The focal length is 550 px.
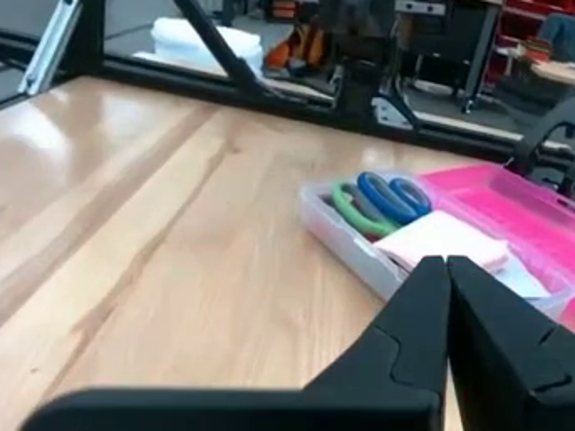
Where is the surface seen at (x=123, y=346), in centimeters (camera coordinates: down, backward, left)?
(7.2, -32.8, 8.9)

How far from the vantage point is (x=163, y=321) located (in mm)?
350

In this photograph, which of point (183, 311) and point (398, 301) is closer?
point (398, 301)

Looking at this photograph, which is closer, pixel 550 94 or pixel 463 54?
pixel 550 94

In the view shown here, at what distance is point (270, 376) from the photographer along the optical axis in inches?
12.57

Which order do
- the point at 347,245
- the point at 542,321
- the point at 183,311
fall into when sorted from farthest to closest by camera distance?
the point at 347,245, the point at 183,311, the point at 542,321

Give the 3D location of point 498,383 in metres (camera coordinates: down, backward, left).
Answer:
(0.021, -0.066, -0.027)

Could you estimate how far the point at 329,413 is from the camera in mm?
36

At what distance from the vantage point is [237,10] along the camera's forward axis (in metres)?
2.735

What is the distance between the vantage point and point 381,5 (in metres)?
0.481

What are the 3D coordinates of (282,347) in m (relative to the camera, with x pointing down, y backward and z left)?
(0.080, -0.341, 0.001)

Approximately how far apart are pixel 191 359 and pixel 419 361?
0.276m

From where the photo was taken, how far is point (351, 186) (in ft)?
1.552

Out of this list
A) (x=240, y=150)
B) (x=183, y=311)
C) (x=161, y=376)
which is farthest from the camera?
(x=240, y=150)

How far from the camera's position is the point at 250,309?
14.59 inches

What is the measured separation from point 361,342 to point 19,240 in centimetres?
38.6

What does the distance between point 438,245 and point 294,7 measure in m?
0.287

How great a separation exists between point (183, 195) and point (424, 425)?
1.561 ft

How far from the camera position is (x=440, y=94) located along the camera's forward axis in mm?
4138

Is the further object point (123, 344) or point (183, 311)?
point (183, 311)

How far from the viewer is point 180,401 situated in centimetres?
3.8

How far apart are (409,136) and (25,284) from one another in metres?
0.504

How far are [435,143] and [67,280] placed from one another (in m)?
0.502
